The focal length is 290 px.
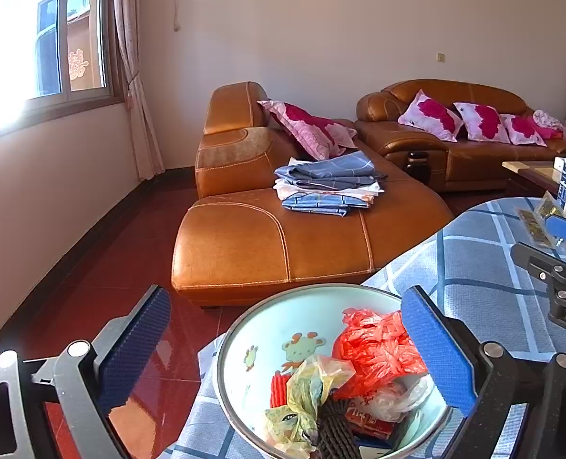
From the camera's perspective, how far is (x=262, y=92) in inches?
65.17

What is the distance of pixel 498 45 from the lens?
2091 millimetres

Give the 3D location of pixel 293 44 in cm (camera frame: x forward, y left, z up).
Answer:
(220.0, -8.9, 160.0)

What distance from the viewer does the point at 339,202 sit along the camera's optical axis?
945 millimetres

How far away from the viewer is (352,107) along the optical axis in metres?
2.469

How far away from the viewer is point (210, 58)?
7.262 ft

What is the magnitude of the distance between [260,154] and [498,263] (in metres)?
1.030

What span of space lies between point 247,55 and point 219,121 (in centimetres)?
131.7

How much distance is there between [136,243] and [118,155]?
0.828 metres

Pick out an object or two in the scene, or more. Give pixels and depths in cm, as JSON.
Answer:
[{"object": "enamel basin", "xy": [236, 352], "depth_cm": 27.3}]

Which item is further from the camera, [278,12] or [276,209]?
[278,12]

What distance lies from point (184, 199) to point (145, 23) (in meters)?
1.721

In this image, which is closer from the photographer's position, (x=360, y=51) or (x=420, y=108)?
(x=420, y=108)

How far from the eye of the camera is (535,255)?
0.150m

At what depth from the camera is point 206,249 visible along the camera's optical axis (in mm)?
891

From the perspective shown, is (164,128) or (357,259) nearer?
(357,259)

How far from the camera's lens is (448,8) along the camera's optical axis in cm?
197.0

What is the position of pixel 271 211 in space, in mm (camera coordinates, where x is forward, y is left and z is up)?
(988, 40, 61)
